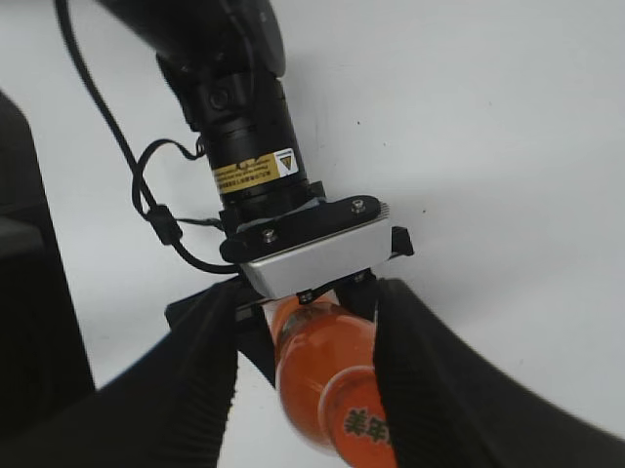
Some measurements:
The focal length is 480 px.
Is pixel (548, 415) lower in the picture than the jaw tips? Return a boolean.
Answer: true
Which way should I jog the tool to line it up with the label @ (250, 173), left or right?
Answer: left
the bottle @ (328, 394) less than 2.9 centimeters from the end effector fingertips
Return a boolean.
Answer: false
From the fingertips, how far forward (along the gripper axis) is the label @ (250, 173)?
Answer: 14.8 centimeters
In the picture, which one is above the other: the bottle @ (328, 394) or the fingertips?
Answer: the fingertips
